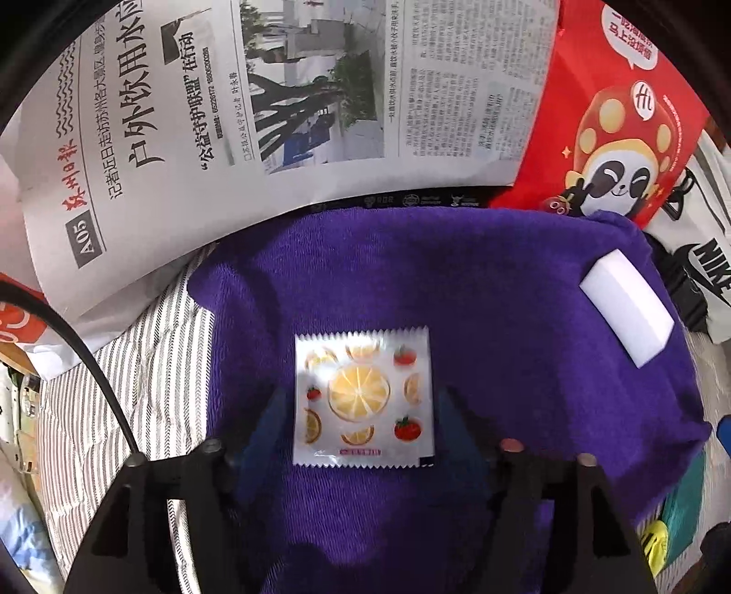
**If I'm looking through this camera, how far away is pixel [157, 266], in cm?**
9.8 centimetres

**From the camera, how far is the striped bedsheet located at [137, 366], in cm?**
14.3 centimetres

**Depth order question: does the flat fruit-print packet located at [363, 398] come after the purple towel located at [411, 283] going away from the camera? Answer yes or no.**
no

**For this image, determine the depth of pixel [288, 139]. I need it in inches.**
4.2 inches

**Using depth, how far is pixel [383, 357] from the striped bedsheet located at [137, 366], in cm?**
16.2 centimetres

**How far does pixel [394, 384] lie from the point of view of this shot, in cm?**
13.3 centimetres

